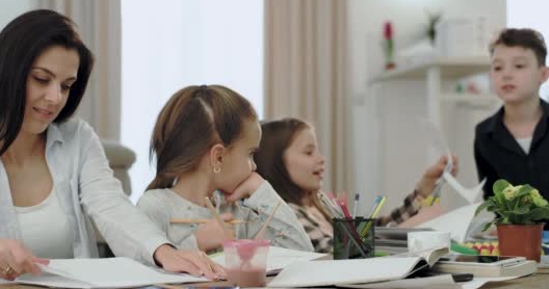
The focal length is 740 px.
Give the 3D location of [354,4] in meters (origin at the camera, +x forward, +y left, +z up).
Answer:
(4.65, -0.50, 0.88)

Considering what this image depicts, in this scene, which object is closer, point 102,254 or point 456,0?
point 102,254

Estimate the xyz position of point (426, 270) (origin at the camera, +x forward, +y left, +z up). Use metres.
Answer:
(1.11, -0.23, -0.19)

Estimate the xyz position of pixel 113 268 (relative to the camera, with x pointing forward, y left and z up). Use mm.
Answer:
(1119, 242, -187)

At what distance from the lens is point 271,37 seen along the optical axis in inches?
172

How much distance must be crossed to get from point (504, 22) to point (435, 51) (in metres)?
0.99

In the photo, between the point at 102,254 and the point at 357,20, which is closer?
the point at 102,254

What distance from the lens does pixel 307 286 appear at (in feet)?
3.24

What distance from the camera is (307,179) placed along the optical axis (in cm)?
219

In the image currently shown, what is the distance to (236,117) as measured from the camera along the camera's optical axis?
5.71ft

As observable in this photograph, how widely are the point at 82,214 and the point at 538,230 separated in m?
0.93

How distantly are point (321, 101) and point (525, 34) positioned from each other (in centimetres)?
188

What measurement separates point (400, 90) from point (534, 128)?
6.89 feet

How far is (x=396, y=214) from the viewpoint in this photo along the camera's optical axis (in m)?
2.49

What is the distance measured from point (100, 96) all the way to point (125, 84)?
204mm

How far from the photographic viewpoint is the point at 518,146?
2.57 metres

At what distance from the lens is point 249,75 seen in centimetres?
440

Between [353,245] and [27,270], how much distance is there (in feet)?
1.73

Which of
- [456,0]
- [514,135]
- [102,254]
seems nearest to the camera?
[102,254]

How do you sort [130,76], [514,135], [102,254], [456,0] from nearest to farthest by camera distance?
[102,254]
[514,135]
[130,76]
[456,0]

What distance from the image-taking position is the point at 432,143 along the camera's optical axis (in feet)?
14.1

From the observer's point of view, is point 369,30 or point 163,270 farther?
point 369,30

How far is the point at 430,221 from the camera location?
1.73 m
